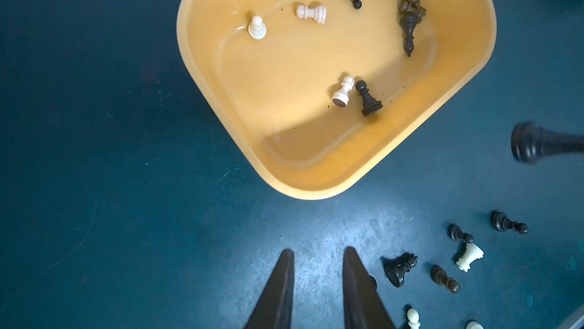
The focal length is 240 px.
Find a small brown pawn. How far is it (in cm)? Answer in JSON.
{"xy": [439, 277], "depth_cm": 24.8}
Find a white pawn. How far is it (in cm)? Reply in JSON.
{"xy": [305, 12], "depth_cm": 22.2}
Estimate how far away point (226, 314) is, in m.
0.20
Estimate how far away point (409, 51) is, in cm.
25.1
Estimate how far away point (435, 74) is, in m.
0.24
